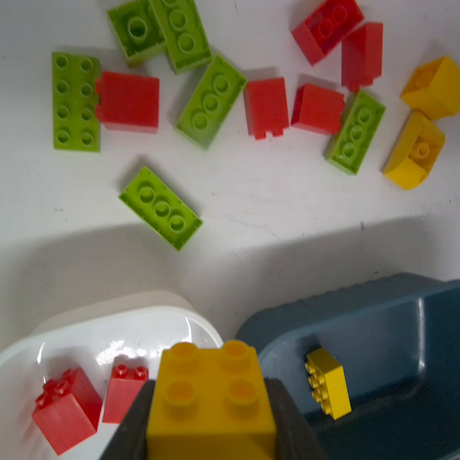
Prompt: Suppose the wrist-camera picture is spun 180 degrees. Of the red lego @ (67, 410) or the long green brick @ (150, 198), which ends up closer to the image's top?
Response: The red lego

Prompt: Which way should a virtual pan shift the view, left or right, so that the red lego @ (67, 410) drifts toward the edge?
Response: Right

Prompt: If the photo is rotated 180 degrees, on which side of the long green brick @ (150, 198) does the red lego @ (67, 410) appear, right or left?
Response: Right

